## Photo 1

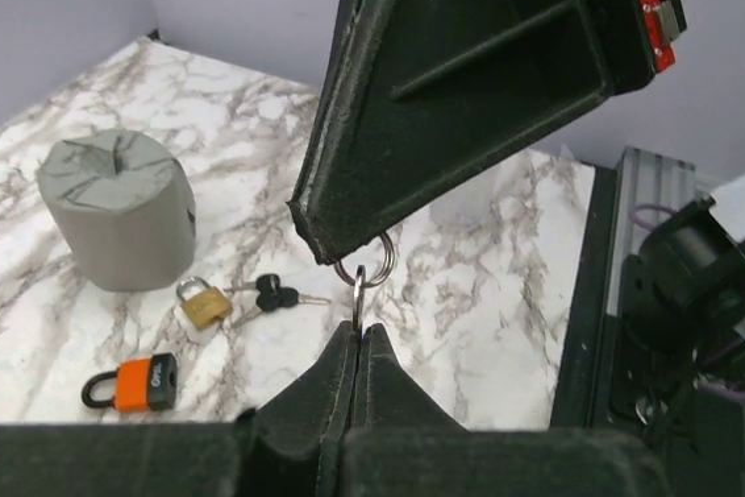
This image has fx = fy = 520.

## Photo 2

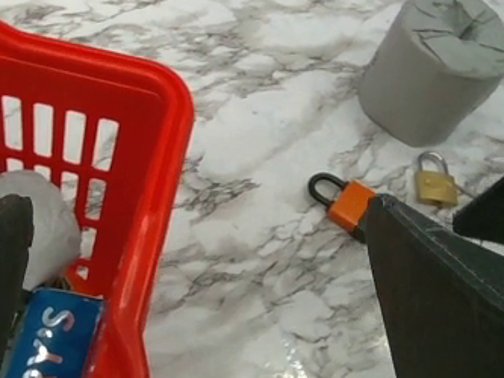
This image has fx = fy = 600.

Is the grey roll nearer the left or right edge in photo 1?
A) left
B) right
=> A
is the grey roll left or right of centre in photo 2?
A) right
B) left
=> A
